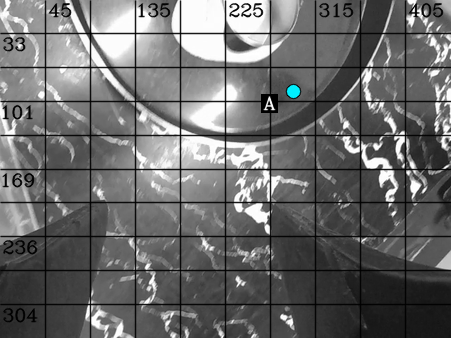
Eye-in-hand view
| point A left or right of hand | right |
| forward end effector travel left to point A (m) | 0.175 |
